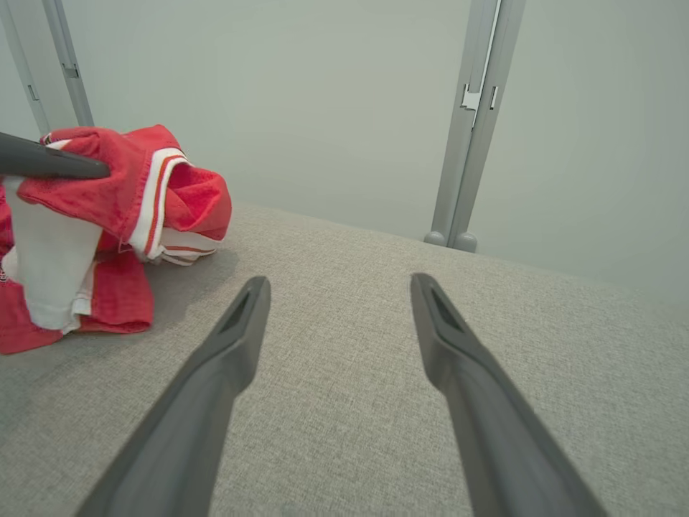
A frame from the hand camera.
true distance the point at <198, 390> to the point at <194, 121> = 0.861 m.
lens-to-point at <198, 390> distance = 0.068 m.
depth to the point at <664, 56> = 0.469 m.
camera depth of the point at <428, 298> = 0.094 m.
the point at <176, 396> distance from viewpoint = 0.066 m.
